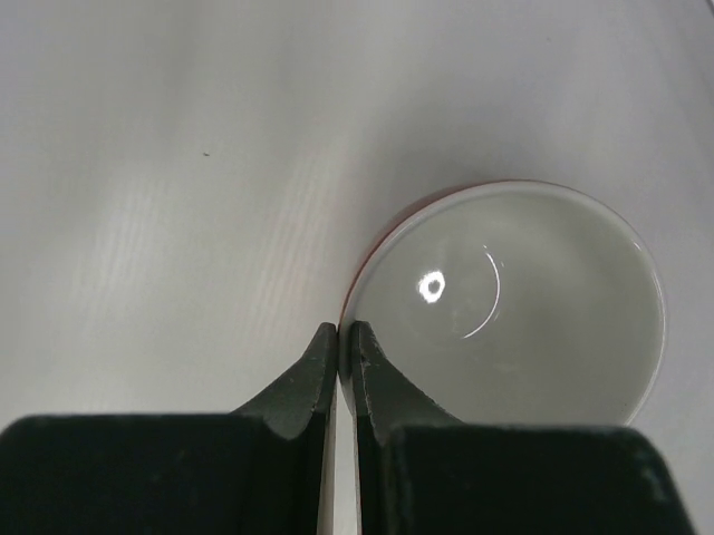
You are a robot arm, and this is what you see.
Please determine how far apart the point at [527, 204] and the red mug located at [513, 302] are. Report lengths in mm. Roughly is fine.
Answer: 48 mm
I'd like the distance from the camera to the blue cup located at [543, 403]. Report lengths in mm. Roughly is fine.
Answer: not in frame
